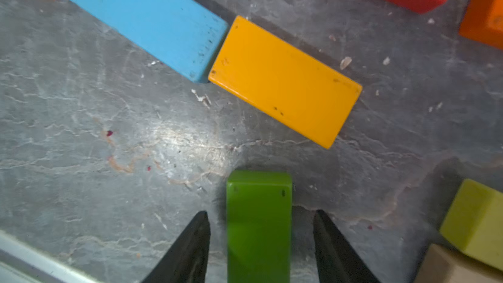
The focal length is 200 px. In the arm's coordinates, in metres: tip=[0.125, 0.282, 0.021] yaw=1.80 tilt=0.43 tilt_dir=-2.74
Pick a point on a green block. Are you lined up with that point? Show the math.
Green block: pixel (260, 238)
Going straight down, the gripper lands at: (263, 227)
Offset right in the image ~ -0.002 m
Offset up in the image ~ -0.003 m
Image right, in the arm's axes = (cos(yaw), sin(yaw)) = (cos(1.80), sin(1.80)) = (-0.227, 0.974)
Image up, in the arm's axes = (-sin(yaw), cos(yaw)) = (-0.974, -0.227)
Move = offset right * image right + offset up * image up = -0.002 * (-0.227, 0.974) + (-0.003) * (-0.974, -0.227) = (0.003, -0.001) m
New position = tip + move = (0.125, 0.282) + (0.003, -0.001) = (0.128, 0.281) m
Length of the move = sqrt(0.003**2 + (-0.001)**2) = 0.003 m
Lined up (within 0.02 m)? 0.003 < 0.02, so yes
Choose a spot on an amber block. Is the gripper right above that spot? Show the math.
Amber block: pixel (284, 81)
Going straight down, the gripper lands at: (263, 227)
Offset right in the image ~ 0.008 m
Offset up in the image ~ 0.063 m
Image right, in the arm's axes = (cos(yaw), sin(yaw)) = (cos(1.80), sin(1.80)) = (-0.227, 0.974)
Image up, in the arm's axes = (-sin(yaw), cos(yaw)) = (-0.974, -0.227)
Move = offset right * image right + offset up * image up = 0.008 * (-0.227, 0.974) + 0.063 * (-0.974, -0.227) = (-0.063, -0.007) m
New position = tip + move = (0.125, 0.282) + (-0.063, -0.007) = (0.062, 0.275) m
Length of the move = sqrt((-0.063)**2 + (-0.007)**2) = 0.063 m
Lined up (within 0.02 m)? 0.063 >= 0.02, so no
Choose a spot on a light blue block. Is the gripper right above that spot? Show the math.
Light blue block: pixel (134, 3)
Going straight down, the gripper lands at: (263, 227)
Offset right in the image ~ -0.057 m
Offset up in the image ~ 0.094 m
Image right, in the arm's axes = (cos(yaw), sin(yaw)) = (cos(1.80), sin(1.80)) = (-0.227, 0.974)
Image up, in the arm's axes = (-sin(yaw), cos(yaw)) = (-0.974, -0.227)
Move = offset right * image right + offset up * image up = -0.057 * (-0.227, 0.974) + 0.094 * (-0.974, -0.227) = (-0.079, -0.077) m
New position = tip + move = (0.125, 0.282) + (-0.079, -0.077) = (0.046, 0.205) m
Length of the move = sqrt((-0.079)**2 + (-0.077)**2) = 0.110 m
Lined up (within 0.02 m)? 0.110 >= 0.02, so no
